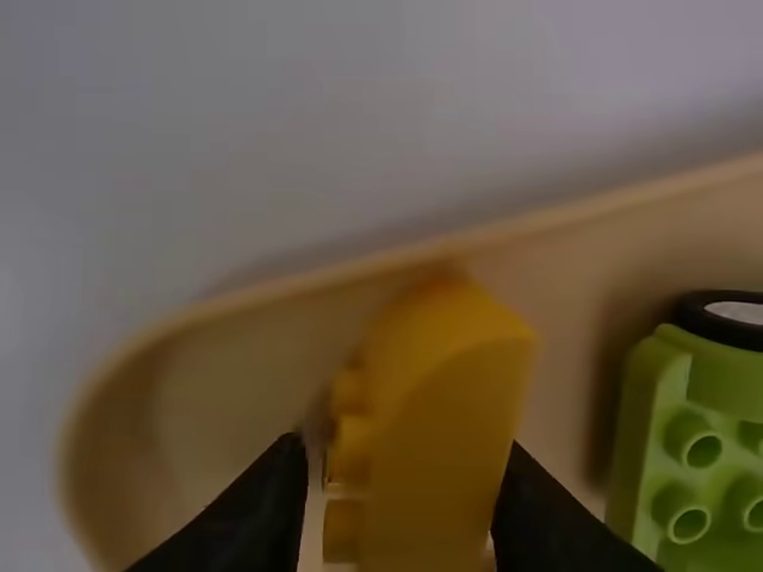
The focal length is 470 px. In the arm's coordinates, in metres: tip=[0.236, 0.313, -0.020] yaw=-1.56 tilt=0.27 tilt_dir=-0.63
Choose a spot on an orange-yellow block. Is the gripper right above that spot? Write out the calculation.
Orange-yellow block: pixel (442, 440)
Where the gripper would land: (394, 459)
Offset right in the image ≈ 0.003 m
Offset up in the image ≈ 0.018 m
Image right, in the arm's axes = (cos(yaw), sin(yaw)) = (cos(-1.56), sin(-1.56)) = (0.011, -1.000)
Image up, in the arm's axes = (-sin(yaw), cos(yaw)) = (1.000, 0.011)
Move = offset right × image right + offset up × image up = 0.003 × (0.011, -1.000) + 0.018 × (1.000, 0.011) = (0.018, -0.003) m
Target = tip + move = (0.236, 0.313) + (0.018, -0.003) = (0.254, 0.310) m
Length of the move = √(0.018² + (-0.003)²) = 0.018 m
Lined up (within 0.02 m)? 0.018 < 0.02, so yes
